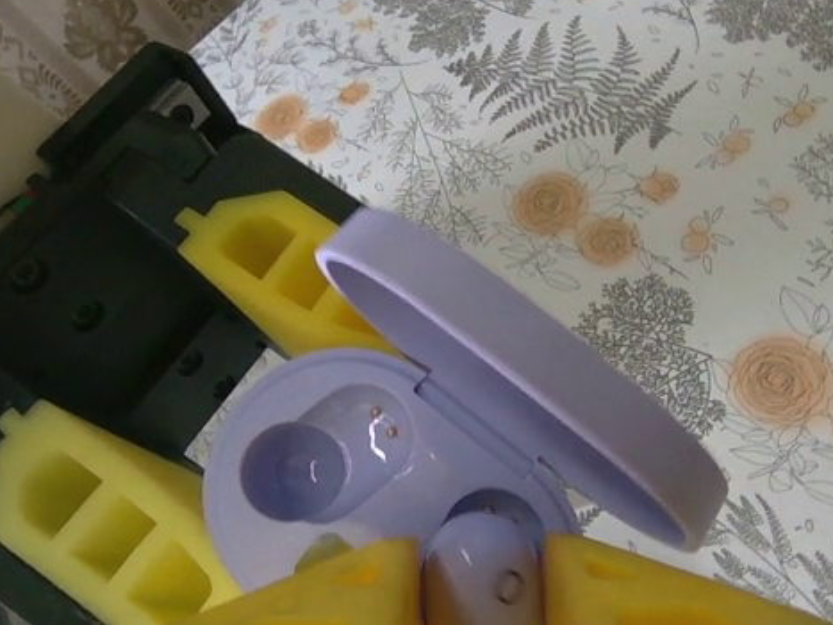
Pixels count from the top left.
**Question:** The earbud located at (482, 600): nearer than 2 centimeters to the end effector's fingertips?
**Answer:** Yes

